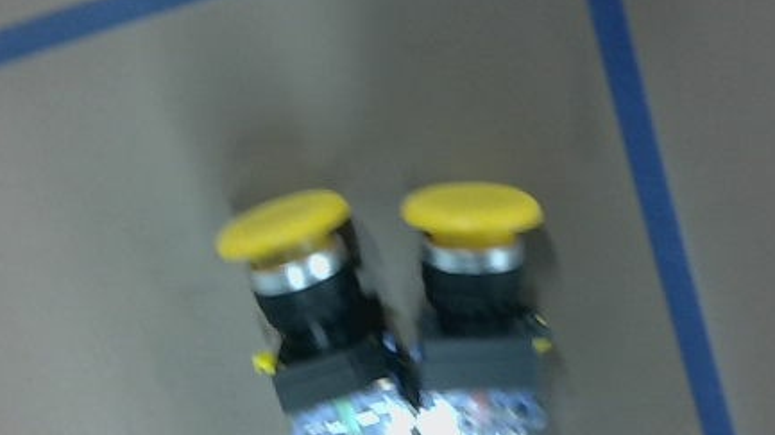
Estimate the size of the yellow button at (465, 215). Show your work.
Physical size ≈ 3.8 cm
Opposite edges: (403, 215), (541, 215)
Size in pixels = 541 − 403 = 138 px
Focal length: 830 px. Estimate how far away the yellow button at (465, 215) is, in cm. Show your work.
Depth = focal length × physical size / size in pixels = 830 × 3.8 / 138 = 22.9 cm
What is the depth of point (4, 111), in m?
0.249
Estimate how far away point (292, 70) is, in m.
0.248
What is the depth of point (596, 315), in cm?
26.3
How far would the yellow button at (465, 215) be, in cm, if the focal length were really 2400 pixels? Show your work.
Depth = focal length × physical size / size in pixels = 2400 × 3.8 / 138 = 66.1 cm
